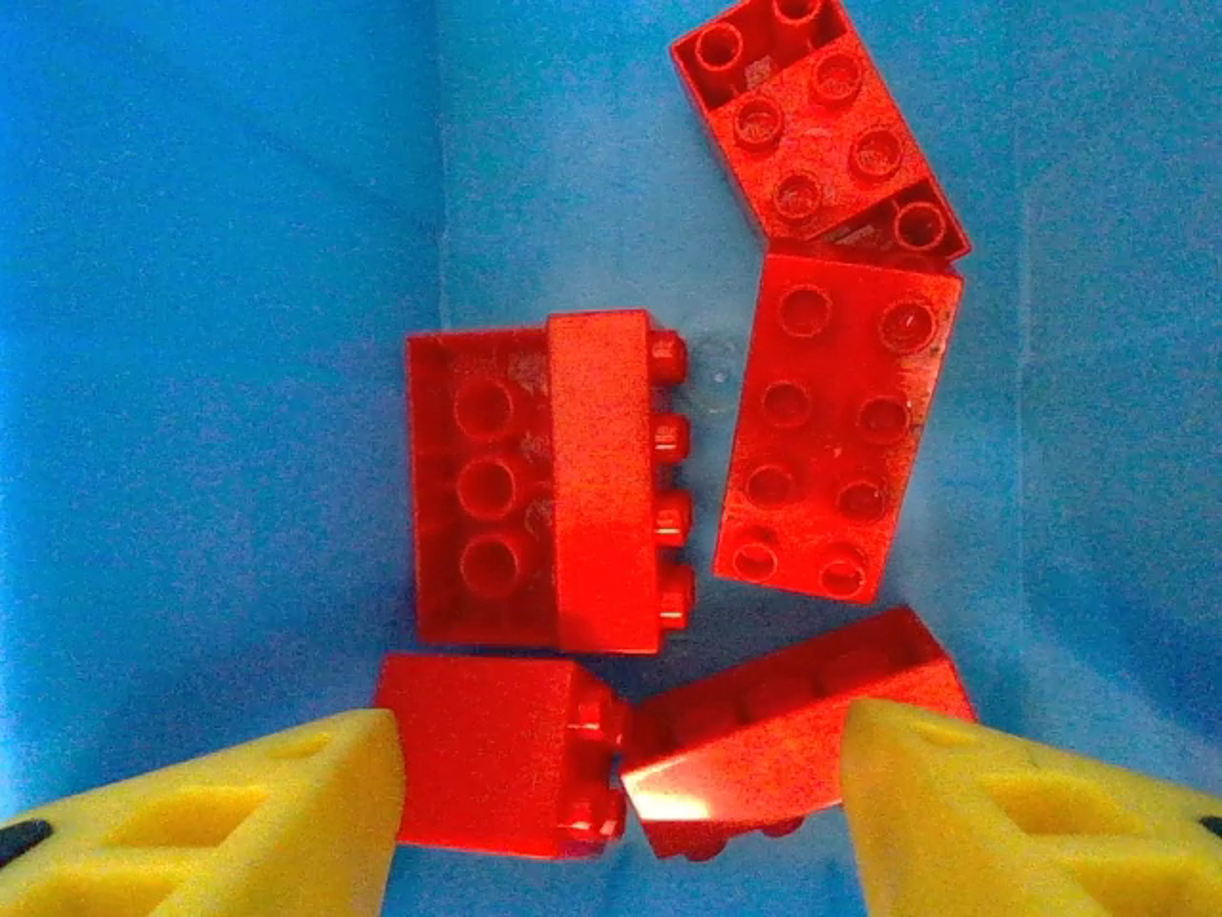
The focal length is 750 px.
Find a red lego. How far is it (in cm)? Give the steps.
Pixel: (732, 755)
Endpoints: (765, 658), (820, 808)
Apparent size = sqrt((820 - 765)^2 + (808 - 658)^2) = 160 px
Physical size ≈ 3.0 cm
Depth = focal length * physical size / apparent size = 750 * 3.0 / 160 = 14.1 cm
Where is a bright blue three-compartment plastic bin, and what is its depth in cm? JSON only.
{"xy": [252, 191], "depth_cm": 11.1}
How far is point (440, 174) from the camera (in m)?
0.173
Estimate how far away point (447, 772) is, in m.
0.118
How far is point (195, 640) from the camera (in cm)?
9.7
